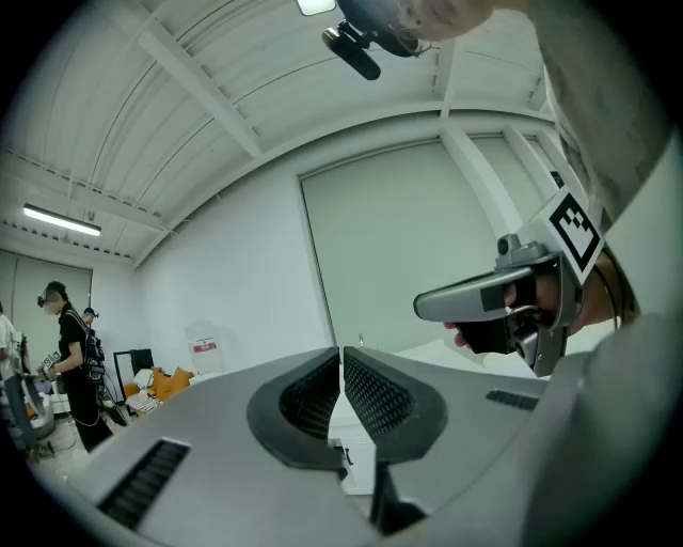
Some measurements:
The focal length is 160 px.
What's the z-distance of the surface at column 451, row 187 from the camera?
1.20 meters.

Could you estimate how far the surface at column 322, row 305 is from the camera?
1.22 meters.

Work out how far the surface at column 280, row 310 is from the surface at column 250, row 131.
1.63 meters.

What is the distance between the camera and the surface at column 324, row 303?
1.27 meters.

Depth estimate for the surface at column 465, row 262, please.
1.10 meters.

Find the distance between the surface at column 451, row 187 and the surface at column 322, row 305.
1.54 meters.

